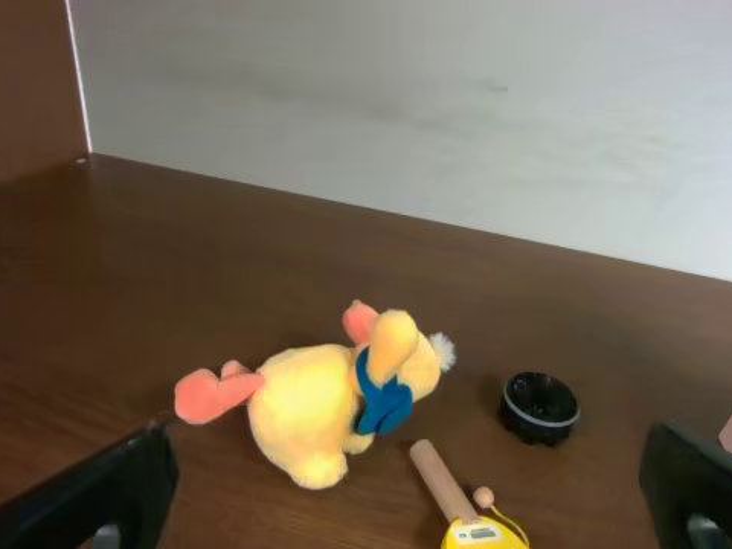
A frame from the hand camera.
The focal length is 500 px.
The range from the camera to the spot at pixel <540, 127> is 54.2 centimeters.
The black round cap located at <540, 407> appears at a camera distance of 33.2 centimeters.
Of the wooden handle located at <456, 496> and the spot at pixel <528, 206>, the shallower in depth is the wooden handle located at <456, 496>.
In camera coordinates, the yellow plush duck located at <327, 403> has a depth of 26.7 centimeters.
